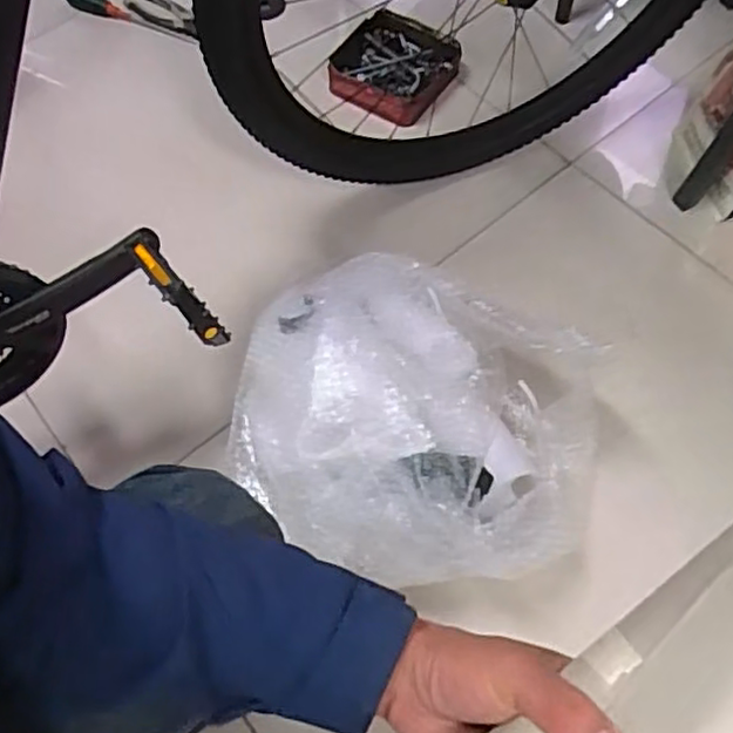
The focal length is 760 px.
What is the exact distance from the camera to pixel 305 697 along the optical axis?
0.424 m

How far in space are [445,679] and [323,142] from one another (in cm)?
66.1

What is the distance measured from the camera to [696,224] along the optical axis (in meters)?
1.030

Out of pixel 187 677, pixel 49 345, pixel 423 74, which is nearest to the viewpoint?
pixel 187 677

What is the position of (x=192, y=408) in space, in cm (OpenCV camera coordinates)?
(-24.2, 5.8, 104.6)

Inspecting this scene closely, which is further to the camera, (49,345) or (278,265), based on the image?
(278,265)

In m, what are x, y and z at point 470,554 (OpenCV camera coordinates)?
(0.092, 0.167, 0.706)

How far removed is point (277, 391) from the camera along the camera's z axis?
0.740 m

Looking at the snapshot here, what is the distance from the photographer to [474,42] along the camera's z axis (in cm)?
102.3

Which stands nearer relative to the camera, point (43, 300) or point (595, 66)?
point (43, 300)

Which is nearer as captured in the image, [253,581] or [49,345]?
[253,581]

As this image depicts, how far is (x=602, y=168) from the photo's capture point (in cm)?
105.3

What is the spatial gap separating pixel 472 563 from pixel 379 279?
280 mm

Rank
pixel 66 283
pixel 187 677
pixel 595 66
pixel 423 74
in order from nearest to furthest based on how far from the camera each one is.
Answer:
pixel 187 677 < pixel 66 283 < pixel 595 66 < pixel 423 74

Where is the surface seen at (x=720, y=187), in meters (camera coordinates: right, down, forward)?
(0.446, -0.229, 0.985)

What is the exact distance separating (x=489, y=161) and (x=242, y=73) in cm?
42.1

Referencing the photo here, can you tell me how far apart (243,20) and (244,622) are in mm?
646

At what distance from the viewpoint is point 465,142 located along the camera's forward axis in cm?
104.8

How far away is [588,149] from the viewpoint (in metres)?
1.072

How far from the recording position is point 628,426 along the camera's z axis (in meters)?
0.897

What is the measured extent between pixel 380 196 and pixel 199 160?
1.142 feet

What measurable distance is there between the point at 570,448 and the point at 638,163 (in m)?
0.505

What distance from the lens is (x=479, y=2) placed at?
33.20 inches
